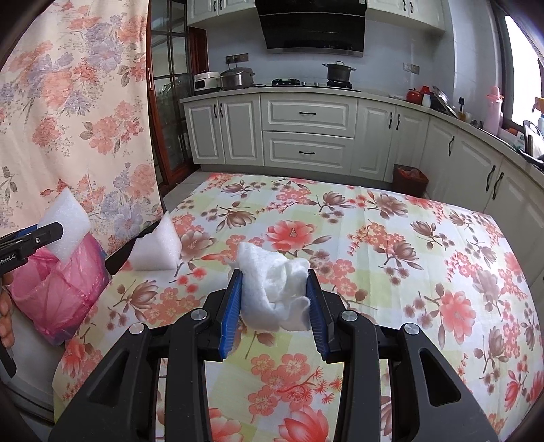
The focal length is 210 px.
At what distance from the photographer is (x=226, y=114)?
1.568 m

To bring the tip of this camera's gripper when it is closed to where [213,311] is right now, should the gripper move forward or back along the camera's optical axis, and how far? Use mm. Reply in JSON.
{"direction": "back", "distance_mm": 49}

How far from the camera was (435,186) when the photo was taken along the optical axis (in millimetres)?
1097

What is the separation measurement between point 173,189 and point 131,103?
1413mm

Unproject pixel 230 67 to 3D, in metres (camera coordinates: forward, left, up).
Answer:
(1.734, 0.455, 1.668)

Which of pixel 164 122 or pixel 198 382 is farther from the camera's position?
pixel 164 122

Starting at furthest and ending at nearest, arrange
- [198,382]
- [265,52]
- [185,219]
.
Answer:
1. [265,52]
2. [185,219]
3. [198,382]

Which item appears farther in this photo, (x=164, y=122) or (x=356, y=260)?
(x=164, y=122)

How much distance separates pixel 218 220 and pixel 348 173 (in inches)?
58.11

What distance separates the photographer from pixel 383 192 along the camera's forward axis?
428mm

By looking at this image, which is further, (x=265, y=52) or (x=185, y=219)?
(x=265, y=52)

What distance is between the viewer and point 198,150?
187.0cm

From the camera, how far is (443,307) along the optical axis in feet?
0.657

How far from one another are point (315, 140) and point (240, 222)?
4.529 feet

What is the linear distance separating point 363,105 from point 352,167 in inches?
20.51

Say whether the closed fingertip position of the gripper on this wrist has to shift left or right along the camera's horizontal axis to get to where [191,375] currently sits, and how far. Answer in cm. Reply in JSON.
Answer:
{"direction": "left", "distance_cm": 2.4}

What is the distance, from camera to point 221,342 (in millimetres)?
63

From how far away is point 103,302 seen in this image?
0.229 meters

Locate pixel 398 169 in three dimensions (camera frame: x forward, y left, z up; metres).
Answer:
(1.297, -0.913, 0.400)

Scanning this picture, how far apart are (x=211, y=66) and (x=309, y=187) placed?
225.3 centimetres

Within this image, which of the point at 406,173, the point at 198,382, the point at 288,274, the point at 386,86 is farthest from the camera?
the point at 386,86

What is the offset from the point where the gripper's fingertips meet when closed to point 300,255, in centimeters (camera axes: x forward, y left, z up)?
(16.9, -3.8, -0.7)

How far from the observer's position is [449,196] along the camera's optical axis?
90.9 cm

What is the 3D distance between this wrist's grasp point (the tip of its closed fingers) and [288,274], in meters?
0.018

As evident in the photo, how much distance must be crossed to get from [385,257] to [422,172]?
1.499 m

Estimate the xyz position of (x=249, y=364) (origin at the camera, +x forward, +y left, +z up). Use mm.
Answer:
(181, 24, -145)

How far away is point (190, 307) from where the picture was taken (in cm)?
23.6
